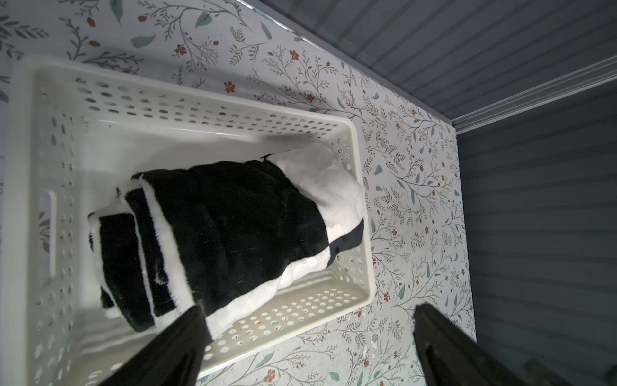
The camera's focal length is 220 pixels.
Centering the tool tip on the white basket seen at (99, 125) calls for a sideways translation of 22.8 centimeters to the left.
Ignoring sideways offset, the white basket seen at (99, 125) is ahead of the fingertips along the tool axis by 18.0 centimeters.
